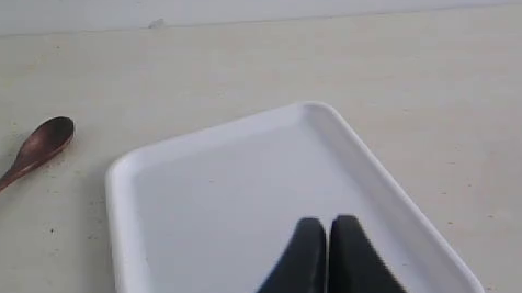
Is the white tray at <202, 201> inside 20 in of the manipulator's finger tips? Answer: Yes.
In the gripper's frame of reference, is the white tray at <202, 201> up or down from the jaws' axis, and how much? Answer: Down: 5.4 in.
